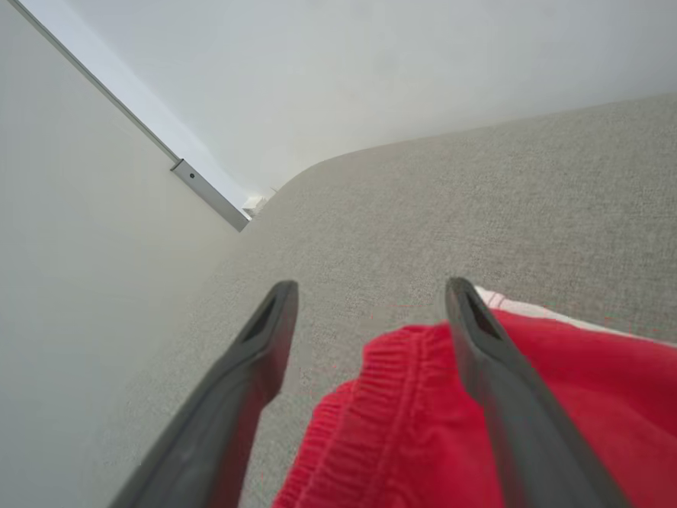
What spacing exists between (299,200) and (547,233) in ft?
1.019

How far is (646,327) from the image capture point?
0.115 m

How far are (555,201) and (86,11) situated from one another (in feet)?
2.946

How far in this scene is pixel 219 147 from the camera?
0.843 metres

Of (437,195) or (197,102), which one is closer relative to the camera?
(437,195)

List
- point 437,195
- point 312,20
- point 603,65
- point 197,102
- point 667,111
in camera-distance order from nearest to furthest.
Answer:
point 667,111 < point 437,195 < point 603,65 < point 312,20 < point 197,102

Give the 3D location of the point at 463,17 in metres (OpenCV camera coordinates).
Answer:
(0.128, -0.242, 0.384)

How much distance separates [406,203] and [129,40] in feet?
2.337

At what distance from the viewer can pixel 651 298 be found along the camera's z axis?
11.9 centimetres

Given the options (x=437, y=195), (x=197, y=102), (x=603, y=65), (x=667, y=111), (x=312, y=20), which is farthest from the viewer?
(x=197, y=102)

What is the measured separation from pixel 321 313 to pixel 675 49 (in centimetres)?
36.9

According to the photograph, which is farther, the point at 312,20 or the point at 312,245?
the point at 312,20

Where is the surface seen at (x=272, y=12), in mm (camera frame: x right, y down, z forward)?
(-84, -312, 517)

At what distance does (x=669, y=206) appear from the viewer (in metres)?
0.140

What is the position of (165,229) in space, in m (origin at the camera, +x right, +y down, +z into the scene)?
(-0.402, -0.054, 0.936)

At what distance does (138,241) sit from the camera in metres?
0.904

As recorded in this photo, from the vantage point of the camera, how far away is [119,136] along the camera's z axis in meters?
0.880

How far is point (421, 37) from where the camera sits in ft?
1.401

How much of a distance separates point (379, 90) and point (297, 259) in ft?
1.000

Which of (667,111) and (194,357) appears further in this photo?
(194,357)

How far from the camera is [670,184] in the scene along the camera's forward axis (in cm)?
14.8

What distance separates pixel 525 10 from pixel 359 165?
21.5cm

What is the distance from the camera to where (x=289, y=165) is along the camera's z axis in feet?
2.454
